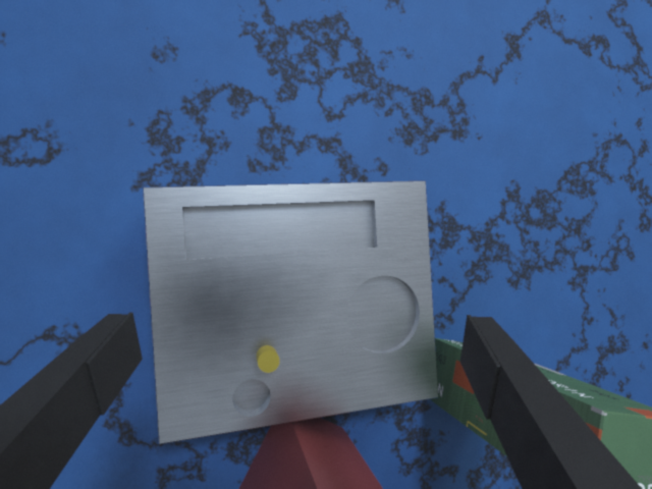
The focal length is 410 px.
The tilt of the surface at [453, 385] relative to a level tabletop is 90°.
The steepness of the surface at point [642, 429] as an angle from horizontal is 0°.
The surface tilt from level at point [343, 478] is 90°.
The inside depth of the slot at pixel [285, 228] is 0.6 cm.
